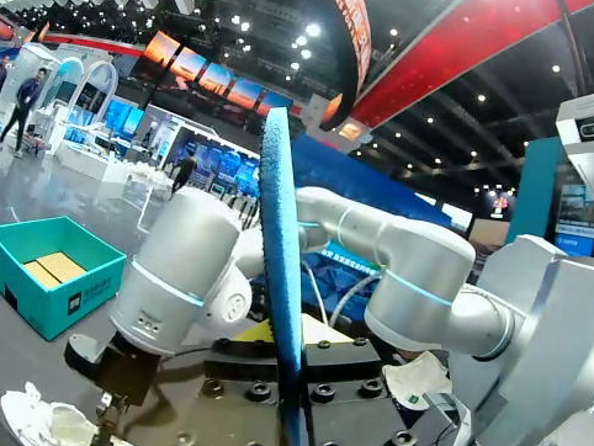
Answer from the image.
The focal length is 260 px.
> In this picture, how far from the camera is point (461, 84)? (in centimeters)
about 447.2 cm
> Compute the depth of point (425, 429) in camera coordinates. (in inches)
about 30.2 in
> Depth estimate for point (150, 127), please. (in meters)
about 5.764 m
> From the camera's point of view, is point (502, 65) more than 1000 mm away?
yes
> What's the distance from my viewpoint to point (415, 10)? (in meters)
about 3.145 m
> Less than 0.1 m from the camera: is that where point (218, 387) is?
yes
